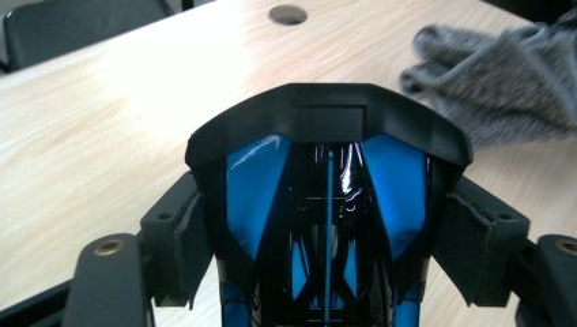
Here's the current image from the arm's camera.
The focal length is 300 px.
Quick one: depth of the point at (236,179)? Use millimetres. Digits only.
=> 74
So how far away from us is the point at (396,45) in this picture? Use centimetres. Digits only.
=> 34.9
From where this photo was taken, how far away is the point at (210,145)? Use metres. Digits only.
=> 0.071
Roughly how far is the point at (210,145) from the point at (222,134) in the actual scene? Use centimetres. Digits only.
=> 0.4
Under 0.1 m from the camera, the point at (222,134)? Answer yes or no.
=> yes
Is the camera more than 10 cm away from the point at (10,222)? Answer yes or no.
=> yes
